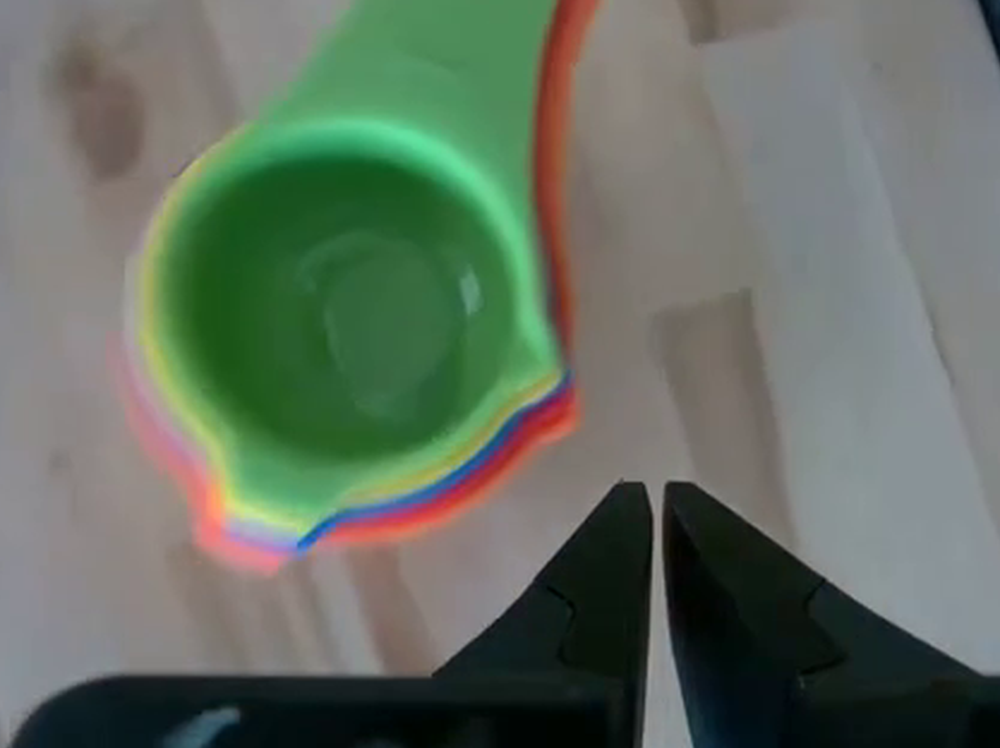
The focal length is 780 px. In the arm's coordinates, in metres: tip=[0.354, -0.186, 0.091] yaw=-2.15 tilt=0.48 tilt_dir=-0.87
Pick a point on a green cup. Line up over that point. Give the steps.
Green cup: at (348, 339)
Where the gripper would land: (574, 498)
Gap right in the picture ≈ -0.050 m
Gap up in the picture ≈ 0.033 m
Picture right, in the arm's axes = (cos(yaw), sin(yaw)) = (cos(-2.15), sin(-2.15)) = (-0.547, -0.837)
Picture up, in the arm's axes = (-sin(yaw), cos(yaw)) = (0.837, -0.547)
Move = gap right · picture right + gap up · picture up = -0.050 · (-0.547, -0.837) + 0.033 · (0.837, -0.547) = (0.055, 0.024) m
New position = tip + move = (0.354, -0.186) + (0.055, 0.024) = (0.409, -0.162) m
Distance to move = √(0.055² + 0.024²) = 0.060 m
Already lined up (within 0.02 m)? 0.060 ≥ 0.02, so no
